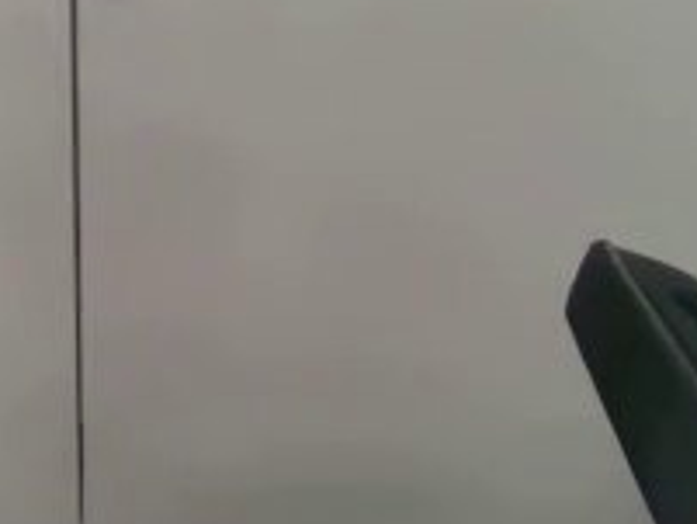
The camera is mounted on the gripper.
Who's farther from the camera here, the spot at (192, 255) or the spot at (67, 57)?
The spot at (192, 255) sits farther back.
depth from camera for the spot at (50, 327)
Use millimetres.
That's 582 millimeters.
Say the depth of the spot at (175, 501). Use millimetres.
Close to 677 millimeters.
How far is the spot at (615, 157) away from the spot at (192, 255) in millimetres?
198 millimeters
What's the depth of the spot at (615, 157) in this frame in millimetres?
Around 555 millimeters.
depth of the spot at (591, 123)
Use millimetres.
541 millimeters from the camera.
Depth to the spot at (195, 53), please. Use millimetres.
494 millimeters, roughly.
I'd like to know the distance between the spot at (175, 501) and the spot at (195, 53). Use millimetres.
That's roughly 301 millimeters.
